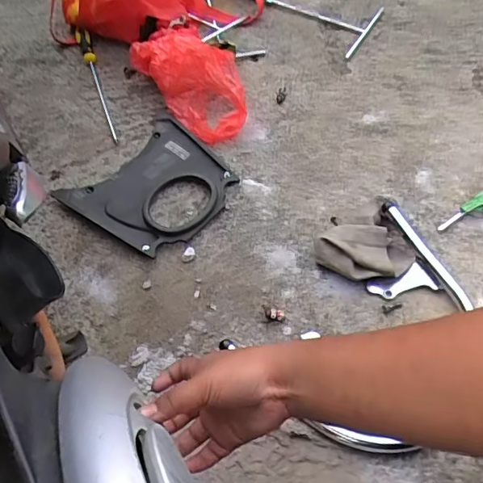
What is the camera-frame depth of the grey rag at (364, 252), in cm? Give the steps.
Edge pixels: (314, 253), (414, 253)
Actual size parallel to the image plane ~ 15.7 cm
Apparent size = 414 - 314 = 100 px
Focal length ~ 500 px
Depth = focal length * actual size / apparent size = 500 * 15.7 / 100 = 78.5 cm
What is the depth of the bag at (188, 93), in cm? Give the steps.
Edge pixels: (158, 30), (241, 130)
Actual size parallel to the image plane ~ 25.5 cm
Apparent size = sqrt((241 - 158)**2 + (130 - 30)**2) = 130 px
Depth = focal length * actual size / apparent size = 500 * 25.5 / 130 = 98.1 cm
